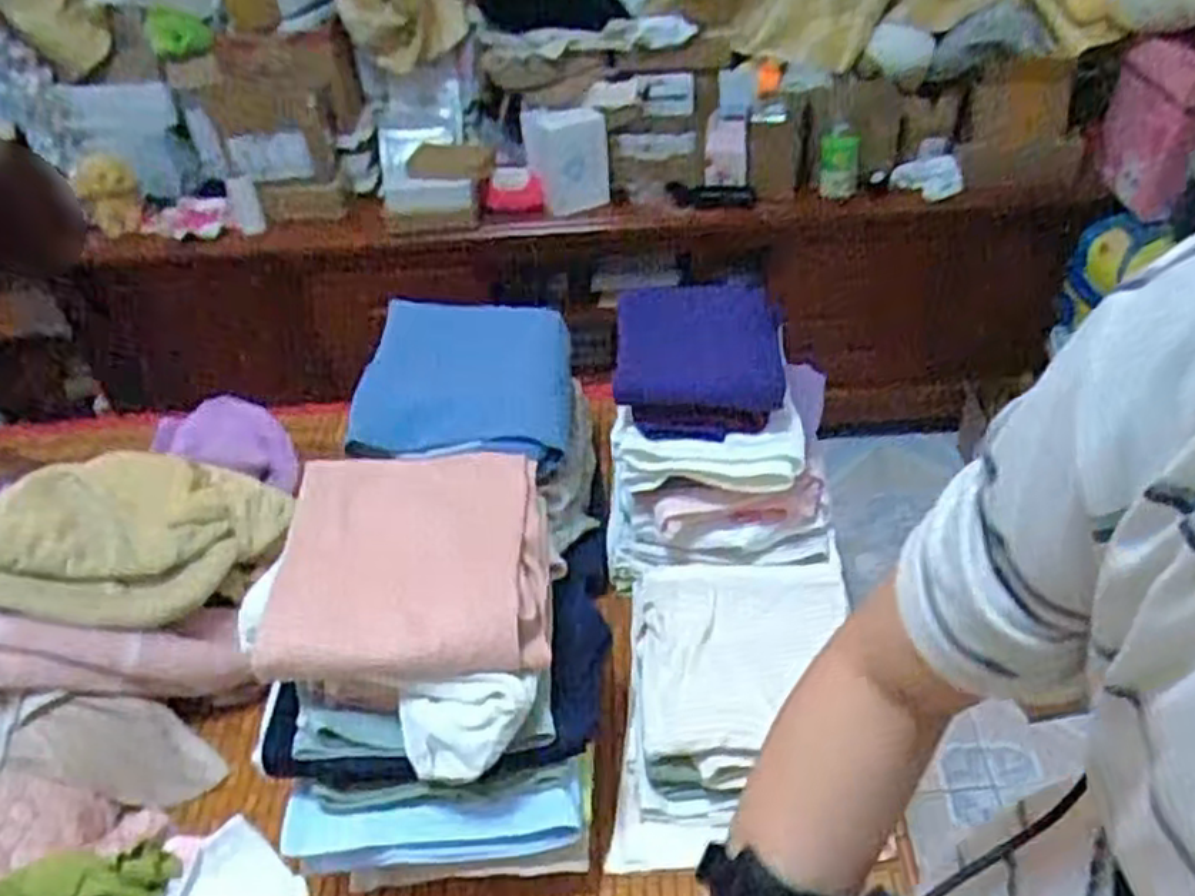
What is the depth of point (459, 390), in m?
1.177
